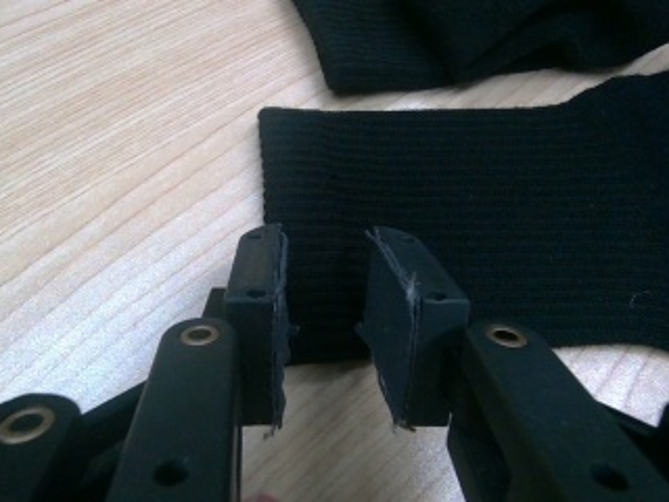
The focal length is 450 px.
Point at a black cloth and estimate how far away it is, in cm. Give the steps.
Location: (394, 44)
Endpoints: (316, 46), (655, 46)
Size in the image = 655 - 316 = 339 px
Physical size ≈ 11.1 cm
Depth = focal length × physical size / size in the image = 450 × 11.1 / 339 = 14.7 cm
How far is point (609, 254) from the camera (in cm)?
10.4
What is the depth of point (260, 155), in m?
0.134
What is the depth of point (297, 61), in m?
0.152
